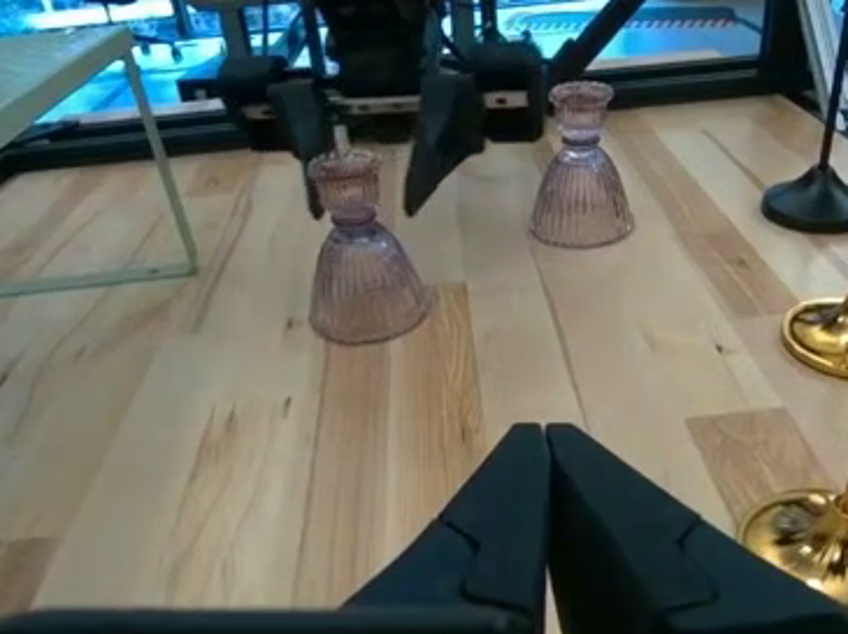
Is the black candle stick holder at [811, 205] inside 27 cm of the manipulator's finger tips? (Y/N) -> N
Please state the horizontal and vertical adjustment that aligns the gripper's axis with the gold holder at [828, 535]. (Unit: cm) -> right 11.1 / down 10.1
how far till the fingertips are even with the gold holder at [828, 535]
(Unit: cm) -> 12.6
